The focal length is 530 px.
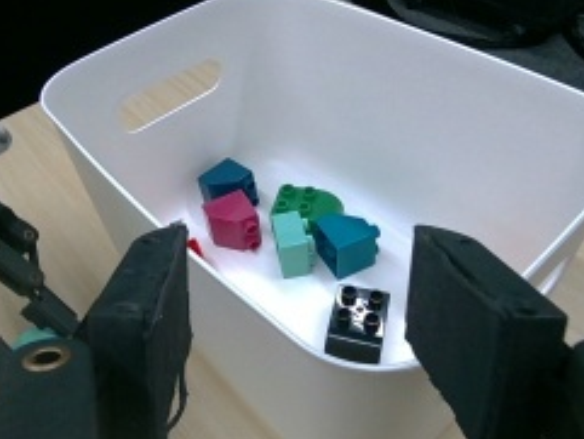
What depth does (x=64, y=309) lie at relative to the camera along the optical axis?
252mm

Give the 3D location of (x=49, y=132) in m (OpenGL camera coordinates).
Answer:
(-0.240, 0.087, -0.506)

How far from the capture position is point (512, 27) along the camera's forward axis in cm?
175.2

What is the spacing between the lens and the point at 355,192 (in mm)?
398

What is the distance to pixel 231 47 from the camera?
36.7 cm

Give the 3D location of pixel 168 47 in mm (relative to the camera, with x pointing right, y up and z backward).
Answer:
(-79, 110, -334)

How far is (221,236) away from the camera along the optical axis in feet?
1.229

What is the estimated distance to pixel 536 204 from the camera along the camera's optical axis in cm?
28.4

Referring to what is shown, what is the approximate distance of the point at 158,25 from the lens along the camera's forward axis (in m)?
0.324

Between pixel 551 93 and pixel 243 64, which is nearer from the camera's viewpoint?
pixel 551 93

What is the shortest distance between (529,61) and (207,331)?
171.0cm

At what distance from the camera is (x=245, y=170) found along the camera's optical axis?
38.9 centimetres

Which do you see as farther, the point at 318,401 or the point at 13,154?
the point at 13,154

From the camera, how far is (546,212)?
280 mm

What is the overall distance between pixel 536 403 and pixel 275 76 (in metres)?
0.340

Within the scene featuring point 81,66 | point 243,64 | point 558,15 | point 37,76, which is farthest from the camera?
point 558,15

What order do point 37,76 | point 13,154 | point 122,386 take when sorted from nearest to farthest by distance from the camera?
point 122,386 → point 13,154 → point 37,76

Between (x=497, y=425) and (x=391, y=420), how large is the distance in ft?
0.420

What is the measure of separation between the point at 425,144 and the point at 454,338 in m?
0.261

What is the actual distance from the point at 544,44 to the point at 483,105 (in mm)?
1689

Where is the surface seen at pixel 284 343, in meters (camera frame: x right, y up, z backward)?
(-0.003, -0.042, -0.177)

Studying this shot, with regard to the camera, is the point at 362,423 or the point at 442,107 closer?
the point at 362,423

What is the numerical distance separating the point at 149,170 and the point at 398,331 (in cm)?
20.1
